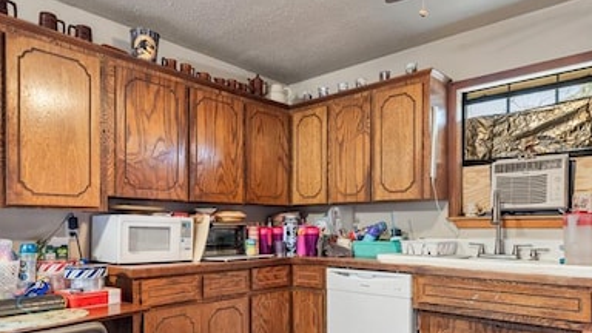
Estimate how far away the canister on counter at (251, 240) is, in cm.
310.7
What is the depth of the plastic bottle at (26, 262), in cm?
216.8
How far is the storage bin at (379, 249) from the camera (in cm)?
302.5
